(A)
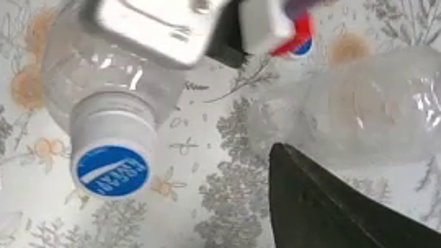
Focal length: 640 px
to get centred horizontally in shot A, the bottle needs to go left.
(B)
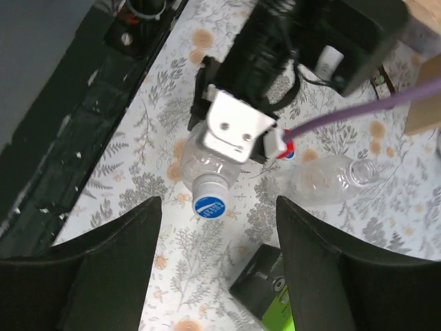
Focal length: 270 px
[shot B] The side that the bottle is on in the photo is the right.
